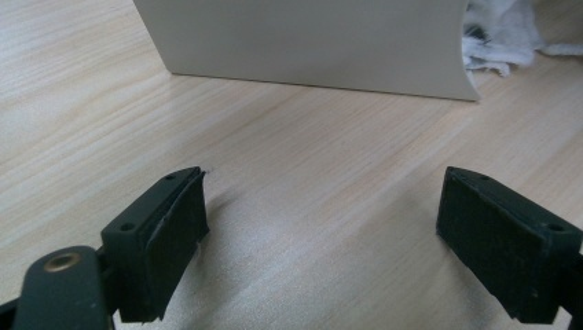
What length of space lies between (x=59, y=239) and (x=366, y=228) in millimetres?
106

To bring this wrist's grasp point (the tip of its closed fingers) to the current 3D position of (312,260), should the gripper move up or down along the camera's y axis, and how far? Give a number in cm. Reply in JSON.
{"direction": "down", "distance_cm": 2.4}

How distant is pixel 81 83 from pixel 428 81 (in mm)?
150

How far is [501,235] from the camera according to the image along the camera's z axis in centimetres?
6.6

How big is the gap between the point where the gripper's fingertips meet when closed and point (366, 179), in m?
0.019

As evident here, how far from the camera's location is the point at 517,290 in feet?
0.205

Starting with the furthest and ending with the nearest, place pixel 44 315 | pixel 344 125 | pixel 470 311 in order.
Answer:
1. pixel 344 125
2. pixel 470 311
3. pixel 44 315

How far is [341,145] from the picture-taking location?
0.119 m

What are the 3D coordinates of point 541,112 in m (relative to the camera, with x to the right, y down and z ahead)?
(0.109, -0.023, 0.129)

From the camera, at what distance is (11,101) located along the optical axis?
0.131 metres

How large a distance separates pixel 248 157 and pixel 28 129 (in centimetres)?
9.5

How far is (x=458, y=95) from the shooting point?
0.420ft

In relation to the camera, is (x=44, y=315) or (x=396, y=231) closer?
(x=44, y=315)

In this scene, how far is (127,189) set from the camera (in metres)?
0.112

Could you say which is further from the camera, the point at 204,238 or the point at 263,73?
the point at 263,73

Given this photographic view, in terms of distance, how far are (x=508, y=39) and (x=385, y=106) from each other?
81 mm

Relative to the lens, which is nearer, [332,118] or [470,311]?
[470,311]

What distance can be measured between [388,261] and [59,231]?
11.4 cm

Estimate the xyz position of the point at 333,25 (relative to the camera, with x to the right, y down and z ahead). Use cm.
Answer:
(1.3, -4.4, 9.3)

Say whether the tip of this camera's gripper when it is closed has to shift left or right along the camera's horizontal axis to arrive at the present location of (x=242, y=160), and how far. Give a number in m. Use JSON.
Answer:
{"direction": "left", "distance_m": 0.029}

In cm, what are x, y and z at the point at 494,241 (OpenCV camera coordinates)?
(4.6, 1.7, 6.8)

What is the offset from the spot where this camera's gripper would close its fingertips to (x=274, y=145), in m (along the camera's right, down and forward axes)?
(-0.017, -0.015, 0.006)

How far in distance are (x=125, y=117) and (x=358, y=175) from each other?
0.100m

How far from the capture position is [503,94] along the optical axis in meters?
0.134

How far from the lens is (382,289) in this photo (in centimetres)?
9.5

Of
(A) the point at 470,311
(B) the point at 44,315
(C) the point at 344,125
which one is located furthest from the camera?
(C) the point at 344,125

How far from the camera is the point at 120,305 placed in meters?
0.062
